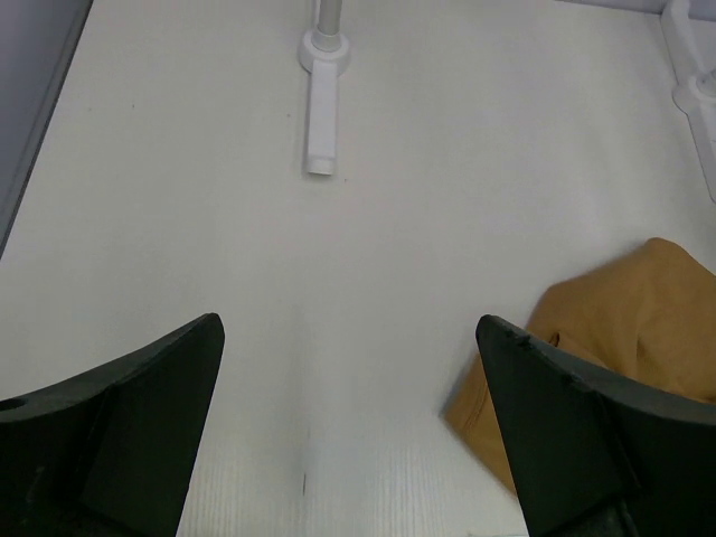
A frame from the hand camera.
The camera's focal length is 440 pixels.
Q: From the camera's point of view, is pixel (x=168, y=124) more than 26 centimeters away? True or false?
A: true
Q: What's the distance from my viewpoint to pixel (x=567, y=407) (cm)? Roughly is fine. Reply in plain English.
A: The camera is separated from pixel (x=567, y=407) by 9 centimeters.
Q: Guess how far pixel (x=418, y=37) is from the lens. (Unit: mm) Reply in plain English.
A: Pixel (x=418, y=37) sits 584 millimeters from the camera.
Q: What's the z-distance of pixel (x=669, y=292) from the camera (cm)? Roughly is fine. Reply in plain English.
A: The z-distance from the camera to pixel (x=669, y=292) is 45 centimeters.
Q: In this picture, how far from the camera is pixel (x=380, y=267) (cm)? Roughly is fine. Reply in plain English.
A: The camera sees pixel (x=380, y=267) at a depth of 44 centimeters.
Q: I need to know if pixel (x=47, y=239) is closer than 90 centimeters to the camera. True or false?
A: true
